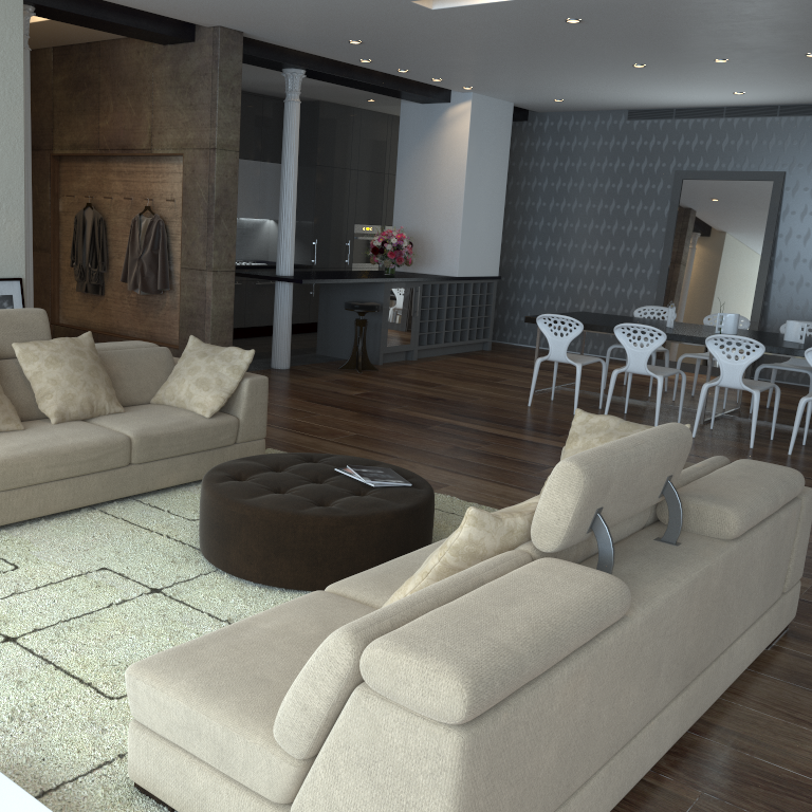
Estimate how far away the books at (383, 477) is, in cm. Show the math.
Edge pixels: (346, 467), (412, 486)
Real size ~ 30.9 cm
Size in pixels = sqrt((412 - 346)**2 + (486 - 467)**2) = 69 px
Focal length ~ 940 px
Distance from the camera = focal length * real size / size in pixels = 940 * 30.9 / 69 = 421.0 cm
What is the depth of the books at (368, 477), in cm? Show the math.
Edge pixels: (335, 469), (411, 486)
Real size ~ 35.8 cm
Size in pixels = sqrt((411 - 335)**2 + (486 - 469)**2) = 78 px
Distance from the camera = focal length * real size / size in pixels = 940 * 35.8 / 78 = 431.4 cm
